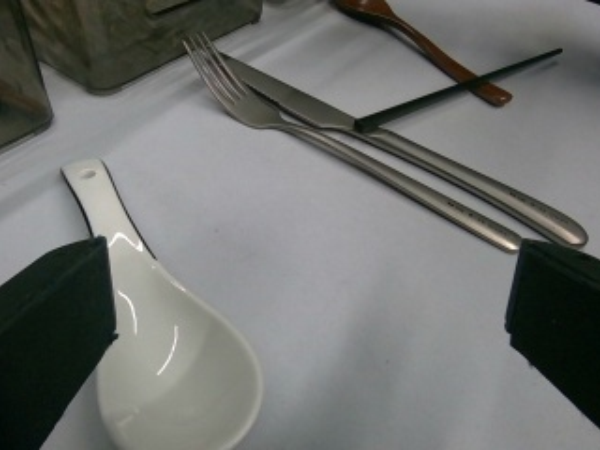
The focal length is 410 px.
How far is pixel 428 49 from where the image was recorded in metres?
0.30

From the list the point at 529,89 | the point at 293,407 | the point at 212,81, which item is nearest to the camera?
the point at 293,407

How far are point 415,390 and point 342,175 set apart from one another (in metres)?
0.10

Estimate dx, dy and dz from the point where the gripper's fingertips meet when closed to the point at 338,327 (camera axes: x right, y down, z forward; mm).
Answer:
(11, 29, 34)

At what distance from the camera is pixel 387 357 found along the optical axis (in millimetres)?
144

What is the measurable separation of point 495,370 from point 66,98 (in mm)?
227

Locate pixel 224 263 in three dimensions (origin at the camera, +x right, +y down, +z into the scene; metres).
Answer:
(-0.029, 0.015, 0.156)

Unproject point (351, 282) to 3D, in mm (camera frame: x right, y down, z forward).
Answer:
(20, 22, 162)

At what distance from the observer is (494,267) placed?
0.595ft

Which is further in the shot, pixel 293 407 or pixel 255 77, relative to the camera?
pixel 255 77

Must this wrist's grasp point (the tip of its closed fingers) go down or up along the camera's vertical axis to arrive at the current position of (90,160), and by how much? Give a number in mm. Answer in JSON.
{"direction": "up", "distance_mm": 34}

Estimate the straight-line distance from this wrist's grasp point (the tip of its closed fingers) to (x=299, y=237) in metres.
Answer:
0.06

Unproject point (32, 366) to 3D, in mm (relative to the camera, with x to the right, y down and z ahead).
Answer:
(-40, 21, 58)

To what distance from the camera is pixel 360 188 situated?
0.648 ft

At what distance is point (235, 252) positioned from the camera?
0.16 meters

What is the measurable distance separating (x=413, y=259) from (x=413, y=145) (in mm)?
73

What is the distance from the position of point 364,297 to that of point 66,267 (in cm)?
11.4

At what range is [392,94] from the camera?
10.22 inches

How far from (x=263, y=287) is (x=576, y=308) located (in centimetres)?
10.2

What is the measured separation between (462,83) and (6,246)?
0.27 metres

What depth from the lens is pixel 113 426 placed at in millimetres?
99

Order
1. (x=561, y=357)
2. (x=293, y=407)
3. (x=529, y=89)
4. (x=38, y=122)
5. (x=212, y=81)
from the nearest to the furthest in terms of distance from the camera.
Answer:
(x=561, y=357)
(x=293, y=407)
(x=38, y=122)
(x=212, y=81)
(x=529, y=89)

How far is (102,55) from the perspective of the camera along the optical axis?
19.4 centimetres

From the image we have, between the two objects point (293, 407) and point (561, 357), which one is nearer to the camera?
point (561, 357)

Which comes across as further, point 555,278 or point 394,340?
point 394,340

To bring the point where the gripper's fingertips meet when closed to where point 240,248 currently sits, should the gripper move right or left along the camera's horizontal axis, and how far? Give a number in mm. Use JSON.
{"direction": "left", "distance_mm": 26}

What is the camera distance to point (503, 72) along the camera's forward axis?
30.1 cm
